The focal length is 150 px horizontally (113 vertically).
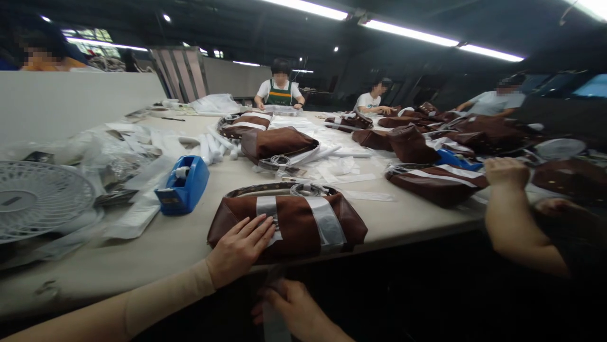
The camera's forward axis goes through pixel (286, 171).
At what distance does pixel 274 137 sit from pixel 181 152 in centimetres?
35.0

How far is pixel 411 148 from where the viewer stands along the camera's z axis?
758 millimetres

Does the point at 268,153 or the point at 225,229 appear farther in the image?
the point at 268,153

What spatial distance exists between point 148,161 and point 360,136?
3.396 feet

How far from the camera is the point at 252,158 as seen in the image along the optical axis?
1.867 feet

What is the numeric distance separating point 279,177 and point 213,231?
0.908 ft

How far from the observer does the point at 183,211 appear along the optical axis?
1.253 feet

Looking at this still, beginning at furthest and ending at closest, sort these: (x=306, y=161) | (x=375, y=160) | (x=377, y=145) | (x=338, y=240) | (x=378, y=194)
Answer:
(x=377, y=145) → (x=375, y=160) → (x=306, y=161) → (x=378, y=194) → (x=338, y=240)

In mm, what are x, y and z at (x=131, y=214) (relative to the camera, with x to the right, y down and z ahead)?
(-349, 128, 342)

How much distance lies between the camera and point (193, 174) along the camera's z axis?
429 mm

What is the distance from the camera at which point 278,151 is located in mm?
599

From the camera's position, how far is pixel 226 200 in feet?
1.217

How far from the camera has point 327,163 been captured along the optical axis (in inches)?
27.47

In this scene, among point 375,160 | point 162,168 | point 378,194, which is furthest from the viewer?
point 375,160

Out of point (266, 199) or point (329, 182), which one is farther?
point (329, 182)

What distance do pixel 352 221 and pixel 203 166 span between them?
1.594 ft

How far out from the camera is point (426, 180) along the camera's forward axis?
0.524 m

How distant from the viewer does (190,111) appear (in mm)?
1233

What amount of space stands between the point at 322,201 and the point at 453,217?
473 millimetres

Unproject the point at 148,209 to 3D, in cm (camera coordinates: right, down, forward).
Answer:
(-33.4, 12.2, 36.7)

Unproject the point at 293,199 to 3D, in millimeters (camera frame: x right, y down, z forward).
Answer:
(16, 92, 370)

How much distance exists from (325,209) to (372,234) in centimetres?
16.6

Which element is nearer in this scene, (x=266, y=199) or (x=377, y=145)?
(x=266, y=199)
